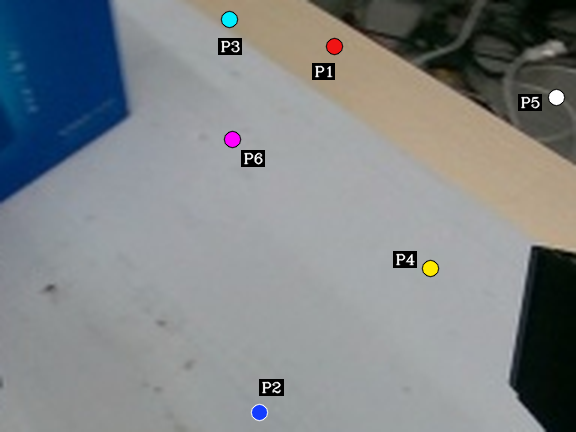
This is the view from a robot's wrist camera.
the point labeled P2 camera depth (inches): 14.3
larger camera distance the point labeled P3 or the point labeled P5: point labeled P5
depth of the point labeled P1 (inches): 22.1
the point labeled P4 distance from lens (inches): 16.7
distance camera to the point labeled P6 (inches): 18.7
